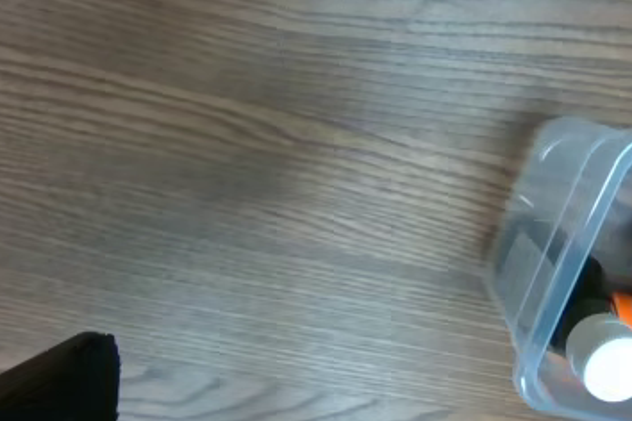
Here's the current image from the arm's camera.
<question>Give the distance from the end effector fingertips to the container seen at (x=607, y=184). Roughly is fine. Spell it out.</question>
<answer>sixteen centimetres</answer>
